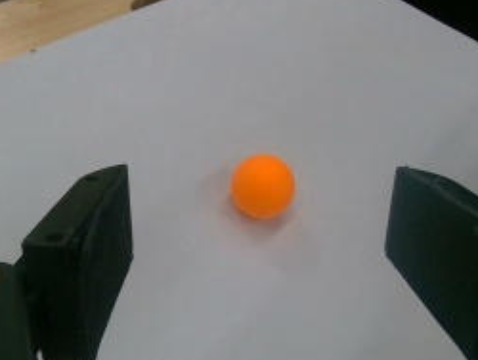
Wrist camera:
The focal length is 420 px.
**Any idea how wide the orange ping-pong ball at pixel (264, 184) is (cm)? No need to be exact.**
4 centimeters

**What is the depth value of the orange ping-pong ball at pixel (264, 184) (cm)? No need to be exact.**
25 centimeters

